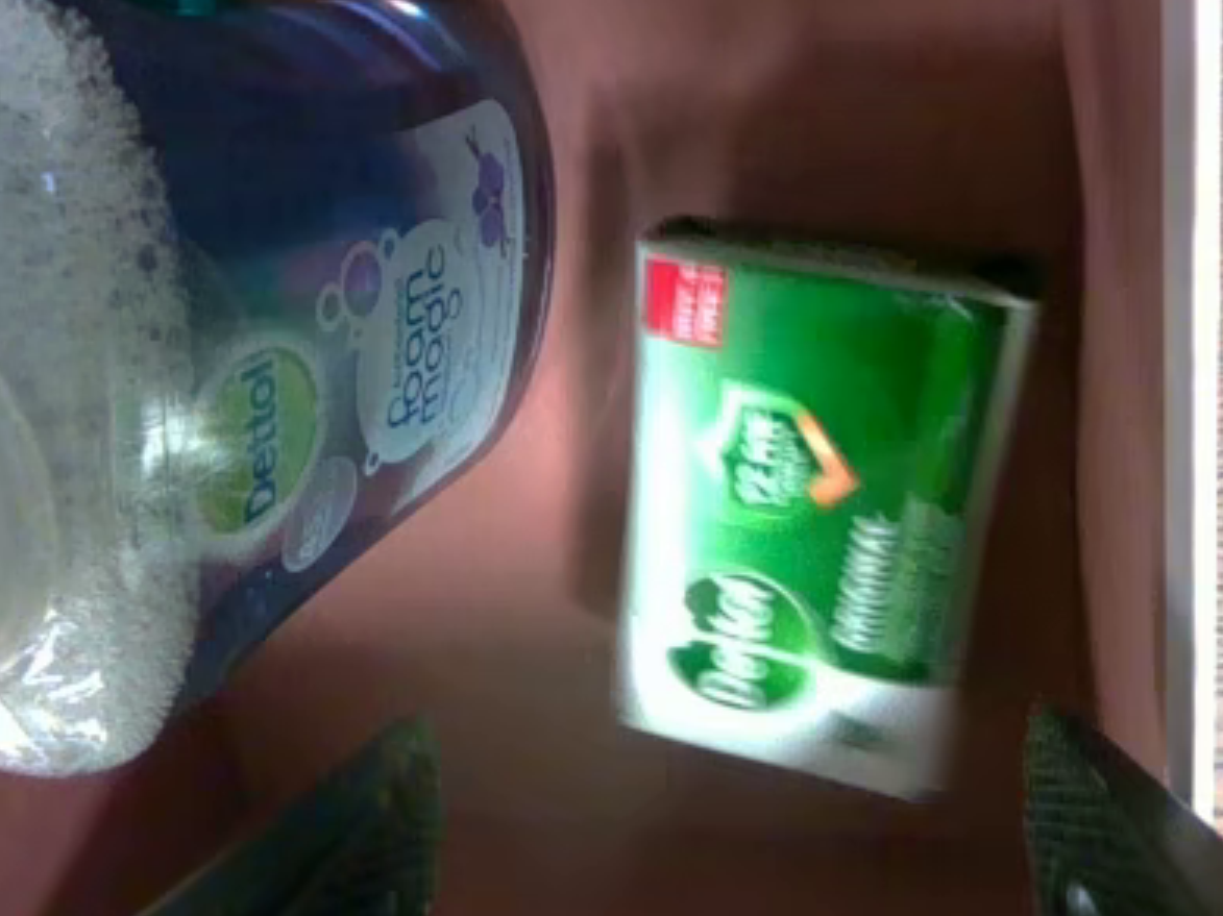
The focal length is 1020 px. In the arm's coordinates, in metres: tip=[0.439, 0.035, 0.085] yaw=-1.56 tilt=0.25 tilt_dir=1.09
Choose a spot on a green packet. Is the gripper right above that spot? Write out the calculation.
Green packet: at (830, 354)
Spot straight below the gripper: (793, 529)
Gap right in the image ~ 0.004 m
Gap up in the image ~ 0.026 m
Image right, in the arm's axes = (cos(yaw), sin(yaw)) = (cos(-1.56), sin(-1.56)) = (0.011, -1.000)
Image up, in the arm's axes = (-sin(yaw), cos(yaw)) = (1.000, 0.011)
Move = gap right * image right + gap up * image up = 0.004 * (0.011, -1.000) + 0.026 * (1.000, 0.011) = (0.026, -0.004) m
Goal = tip + move = (0.439, 0.035) + (0.026, -0.004) = (0.465, 0.031) m
Length of the move = sqrt(0.026**2 + (-0.004)**2) = 0.026 m
Lined up (within 0.02 m)? 0.026 >= 0.02, so no
